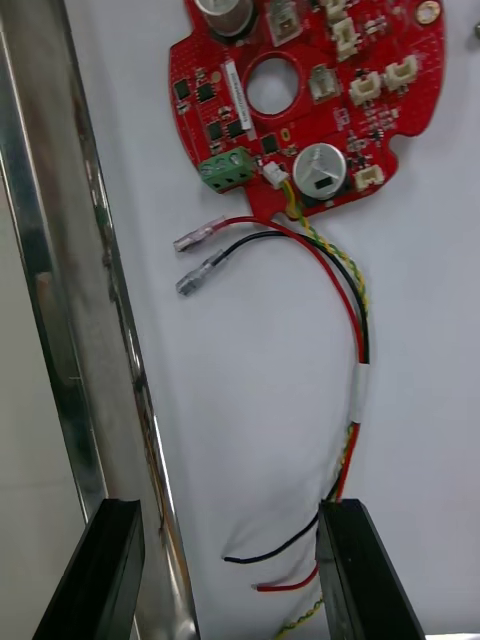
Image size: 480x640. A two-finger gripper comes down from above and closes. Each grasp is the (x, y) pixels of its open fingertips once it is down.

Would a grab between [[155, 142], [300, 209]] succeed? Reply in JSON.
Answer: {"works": false, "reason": "blocked"}

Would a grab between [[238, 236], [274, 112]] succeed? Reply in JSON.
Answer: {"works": false, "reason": "slips"}

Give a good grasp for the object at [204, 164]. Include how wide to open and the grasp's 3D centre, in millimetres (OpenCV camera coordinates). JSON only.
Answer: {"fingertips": [[211, 127], [248, 212]], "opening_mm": 32, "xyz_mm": [0, -53, 140]}

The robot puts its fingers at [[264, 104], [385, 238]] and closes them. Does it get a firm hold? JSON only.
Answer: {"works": true}

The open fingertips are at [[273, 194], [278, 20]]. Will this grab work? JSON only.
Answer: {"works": false, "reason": "slips"}

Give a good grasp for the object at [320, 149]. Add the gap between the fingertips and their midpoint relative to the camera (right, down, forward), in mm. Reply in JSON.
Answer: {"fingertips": [[270, 200], [378, 152]], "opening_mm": 38, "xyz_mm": [30, -48, 132]}

